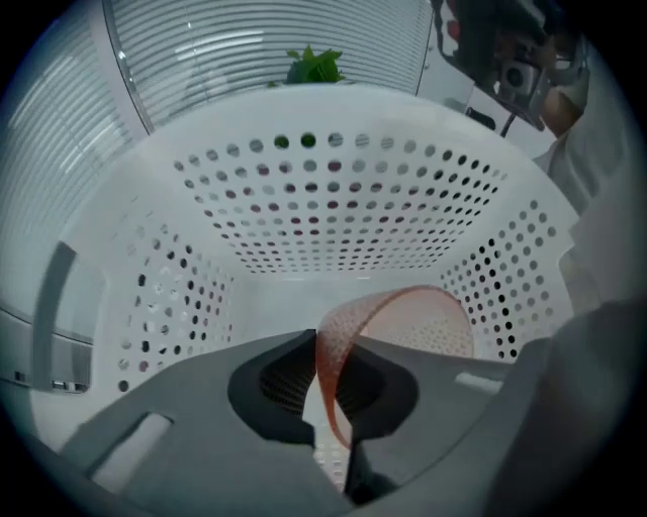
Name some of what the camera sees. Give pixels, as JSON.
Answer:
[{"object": "translucent orange cup", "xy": [413, 318]}, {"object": "basket", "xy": [335, 202]}]

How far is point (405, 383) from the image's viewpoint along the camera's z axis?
4.9 centimetres
